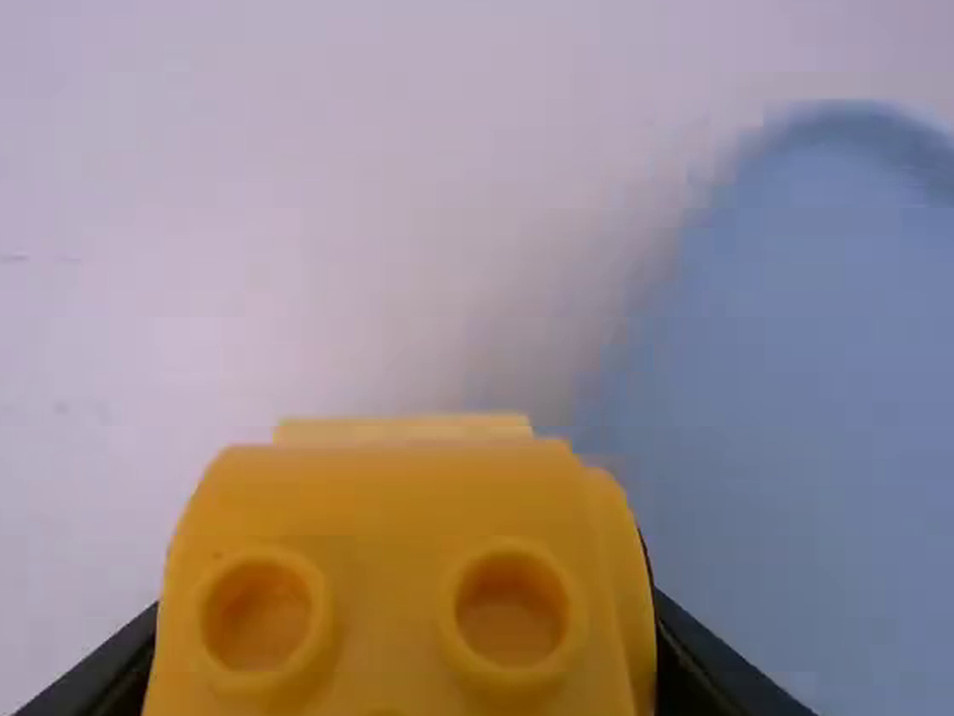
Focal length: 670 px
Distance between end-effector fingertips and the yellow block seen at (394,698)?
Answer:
Looks like 41 mm.
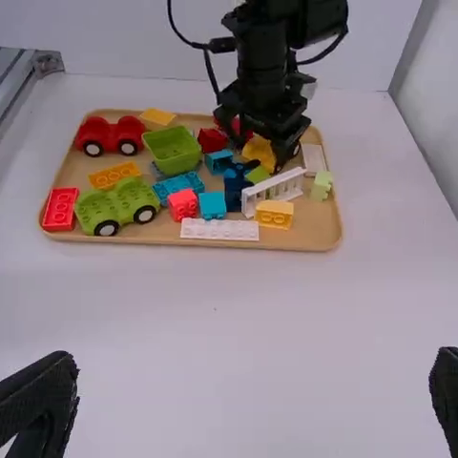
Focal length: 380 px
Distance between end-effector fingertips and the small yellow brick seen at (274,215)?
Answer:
Looks like 385 mm.
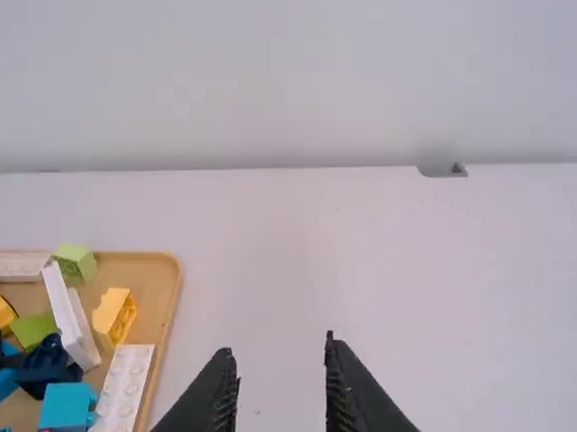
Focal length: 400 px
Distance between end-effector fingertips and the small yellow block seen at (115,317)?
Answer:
Looks like 269 mm.
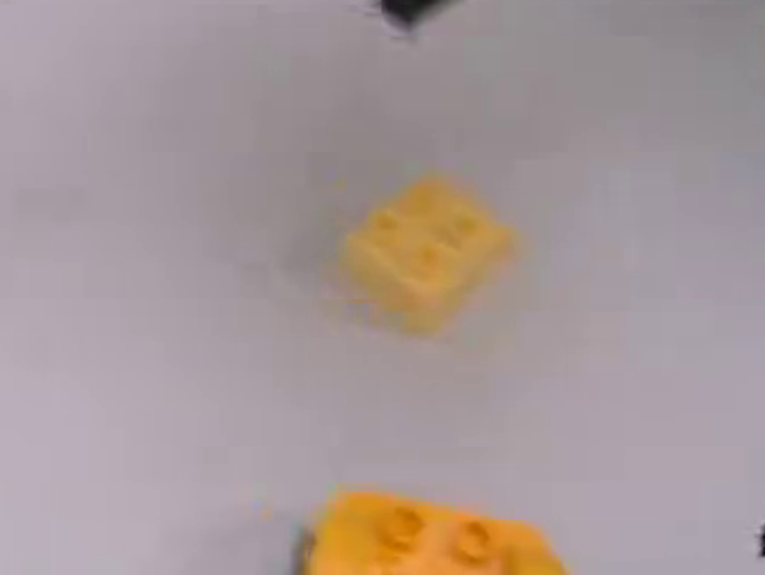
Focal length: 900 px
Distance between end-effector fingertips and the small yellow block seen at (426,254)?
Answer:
Looks like 168 mm.
